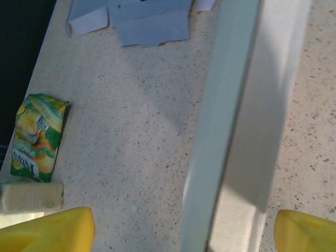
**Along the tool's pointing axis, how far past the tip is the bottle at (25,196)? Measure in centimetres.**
About 19.6 centimetres along the axis.

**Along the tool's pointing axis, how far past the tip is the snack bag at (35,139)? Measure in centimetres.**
About 29.7 centimetres along the axis.

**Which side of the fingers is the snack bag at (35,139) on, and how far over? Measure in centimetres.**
About 25.5 centimetres to the left.

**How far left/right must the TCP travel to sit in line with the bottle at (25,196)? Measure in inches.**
Something like 8.9 inches to the left.

